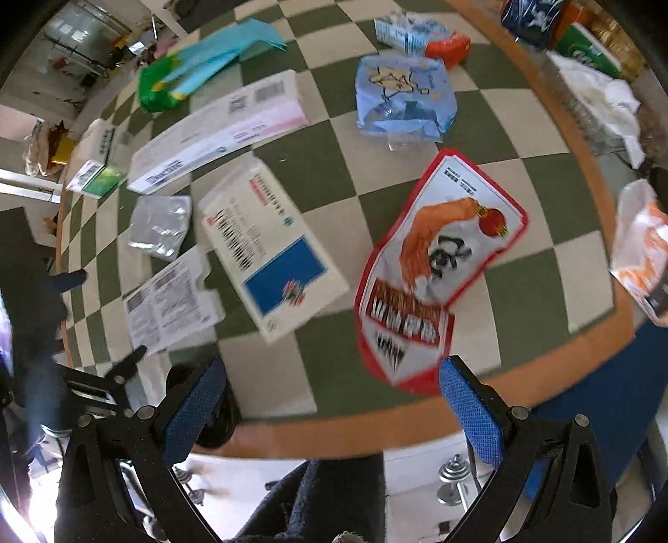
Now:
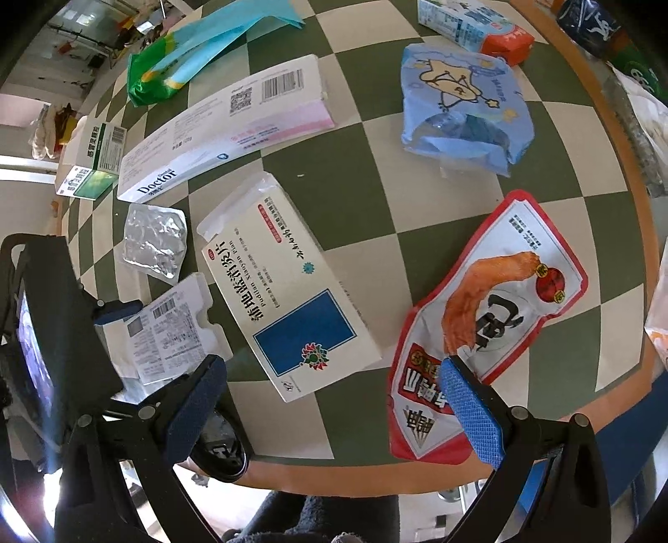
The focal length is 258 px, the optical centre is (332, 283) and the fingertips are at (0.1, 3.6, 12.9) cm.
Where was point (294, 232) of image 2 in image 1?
[277, 196]
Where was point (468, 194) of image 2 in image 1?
[412, 161]
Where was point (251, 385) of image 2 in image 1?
[240, 342]
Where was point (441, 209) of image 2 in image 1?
[393, 175]
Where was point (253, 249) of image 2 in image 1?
[244, 212]
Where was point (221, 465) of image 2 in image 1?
[210, 436]
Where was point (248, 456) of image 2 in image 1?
[235, 420]
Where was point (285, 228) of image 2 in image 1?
[270, 194]
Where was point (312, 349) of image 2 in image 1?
[291, 287]
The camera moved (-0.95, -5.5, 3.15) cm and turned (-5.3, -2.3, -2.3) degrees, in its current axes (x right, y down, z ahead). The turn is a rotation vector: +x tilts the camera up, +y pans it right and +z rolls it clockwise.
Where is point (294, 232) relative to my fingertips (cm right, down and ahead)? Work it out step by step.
In image 1: (277, 196)
Lens distortion: too large to triangulate
Estimated depth ~ 16.3 cm
Right of the camera ~ -2.5 cm
Down from the camera ~ -3.4 cm
From the fingertips = (right, down, depth) - fingertips = (-2.5, -3.4, 16.3) - (0.1, 3.6, 12.9) = (-2.6, -7.0, 3.4) cm
If I closed now, would that point be between the fingertips? no
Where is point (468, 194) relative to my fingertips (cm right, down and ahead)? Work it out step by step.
In image 1: (412, 161)
Lens distortion: too large to triangulate
Estimated depth ~ 14.1 cm
Right of the camera ~ 8.7 cm
Down from the camera ~ -5.7 cm
From the fingertips = (right, down, depth) - fingertips = (8.7, -5.7, 14.1) - (0.1, 3.6, 12.9) = (8.6, -9.3, 1.2) cm
If I closed now, would that point be between the fingertips? no
